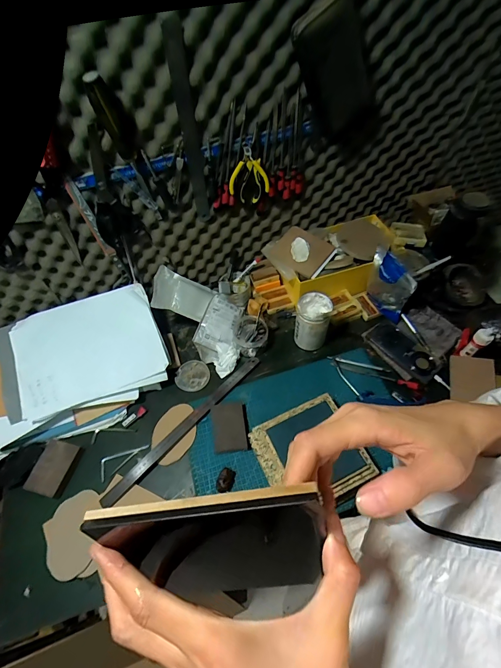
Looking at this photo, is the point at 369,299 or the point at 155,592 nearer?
the point at 155,592

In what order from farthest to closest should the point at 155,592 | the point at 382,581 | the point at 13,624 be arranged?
the point at 13,624, the point at 382,581, the point at 155,592

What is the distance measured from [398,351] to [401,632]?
619 millimetres

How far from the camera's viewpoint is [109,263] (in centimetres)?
72.4

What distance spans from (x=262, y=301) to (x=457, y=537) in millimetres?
664

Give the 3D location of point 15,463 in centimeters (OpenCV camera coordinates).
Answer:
(-48.4, 26.7, 66.9)

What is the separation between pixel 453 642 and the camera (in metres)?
0.183

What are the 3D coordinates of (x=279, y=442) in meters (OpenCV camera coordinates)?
(0.053, 0.197, 0.591)

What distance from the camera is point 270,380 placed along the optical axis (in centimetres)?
75.6

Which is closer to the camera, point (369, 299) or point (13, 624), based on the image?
point (13, 624)

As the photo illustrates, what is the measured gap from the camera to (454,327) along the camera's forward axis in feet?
2.600

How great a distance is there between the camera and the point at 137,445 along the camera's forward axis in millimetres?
691

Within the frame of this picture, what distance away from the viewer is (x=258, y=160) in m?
0.625

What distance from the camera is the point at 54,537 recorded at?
591mm

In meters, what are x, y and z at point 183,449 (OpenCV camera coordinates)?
(-0.139, 0.238, 0.668)

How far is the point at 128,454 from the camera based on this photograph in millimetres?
678

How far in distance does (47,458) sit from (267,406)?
0.464 m

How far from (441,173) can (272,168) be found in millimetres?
532

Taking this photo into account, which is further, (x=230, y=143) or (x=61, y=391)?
(x=61, y=391)

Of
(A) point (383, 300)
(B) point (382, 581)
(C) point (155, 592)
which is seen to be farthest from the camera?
(A) point (383, 300)

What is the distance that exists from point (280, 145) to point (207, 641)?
70.2cm

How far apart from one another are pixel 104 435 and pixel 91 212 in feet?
1.500

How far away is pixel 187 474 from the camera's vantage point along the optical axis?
654mm
